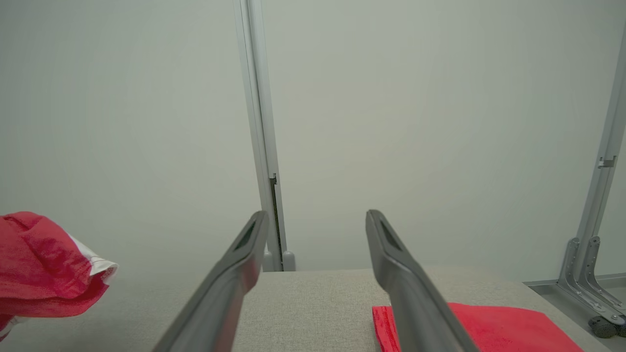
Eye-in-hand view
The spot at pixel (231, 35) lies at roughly 24.5 in from the camera.
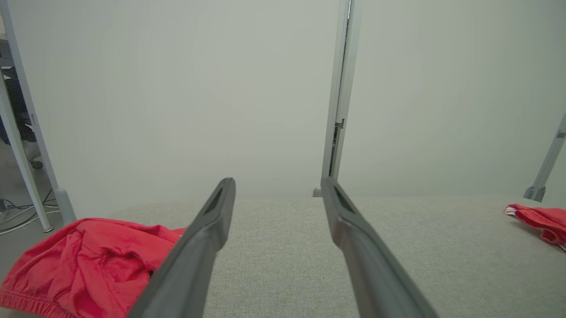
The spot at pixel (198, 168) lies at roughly 30.5 in from the camera.
